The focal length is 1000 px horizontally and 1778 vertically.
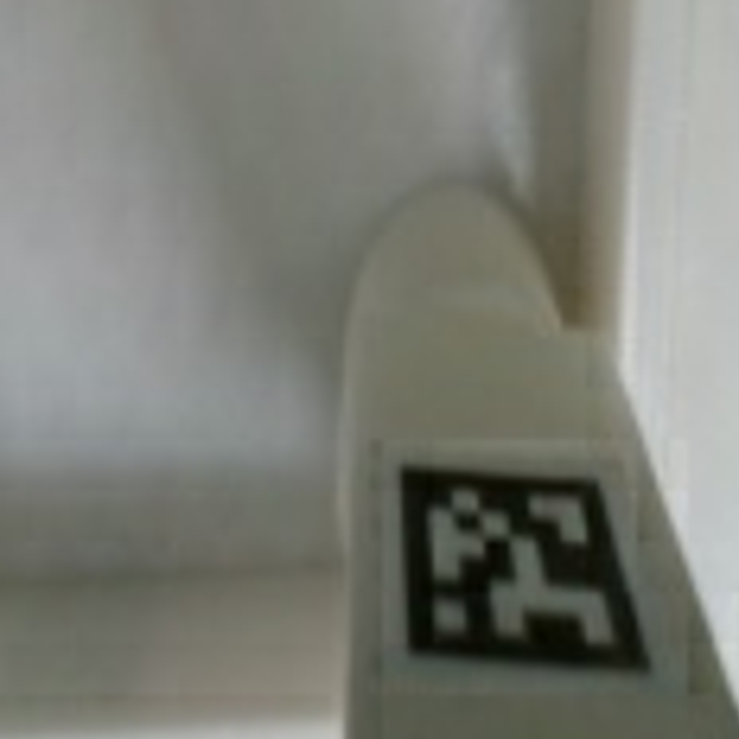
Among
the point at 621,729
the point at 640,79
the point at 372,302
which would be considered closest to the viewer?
the point at 621,729

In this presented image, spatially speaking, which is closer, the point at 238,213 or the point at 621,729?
the point at 621,729

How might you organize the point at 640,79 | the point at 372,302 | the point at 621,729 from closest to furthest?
1. the point at 621,729
2. the point at 640,79
3. the point at 372,302

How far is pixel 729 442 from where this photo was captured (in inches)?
5.10

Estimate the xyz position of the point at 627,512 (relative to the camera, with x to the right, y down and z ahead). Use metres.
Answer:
(0.026, 0.008, 0.099)

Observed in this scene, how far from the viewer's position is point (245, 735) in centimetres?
15.0

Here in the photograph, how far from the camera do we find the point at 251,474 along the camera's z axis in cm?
15.9

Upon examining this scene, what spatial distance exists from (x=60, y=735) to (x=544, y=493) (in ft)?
0.28

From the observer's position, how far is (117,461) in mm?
158

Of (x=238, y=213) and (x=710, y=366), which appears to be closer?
(x=710, y=366)

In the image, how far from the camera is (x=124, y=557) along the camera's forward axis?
0.532 feet

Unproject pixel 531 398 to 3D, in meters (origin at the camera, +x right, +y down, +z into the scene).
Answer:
(0.018, 0.002, 0.112)

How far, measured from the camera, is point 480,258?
139 mm

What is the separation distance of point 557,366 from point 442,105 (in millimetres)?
39

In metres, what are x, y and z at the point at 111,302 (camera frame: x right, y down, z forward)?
(-0.039, -0.006, 0.153)

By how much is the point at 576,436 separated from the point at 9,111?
0.285 ft

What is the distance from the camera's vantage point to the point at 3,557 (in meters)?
0.16

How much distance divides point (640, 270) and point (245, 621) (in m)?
0.07

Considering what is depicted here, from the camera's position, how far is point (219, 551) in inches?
6.39

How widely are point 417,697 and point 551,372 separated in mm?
43

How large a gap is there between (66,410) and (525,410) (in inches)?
3.09

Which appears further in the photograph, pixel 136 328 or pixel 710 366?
pixel 136 328

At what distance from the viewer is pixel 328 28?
0.14 metres
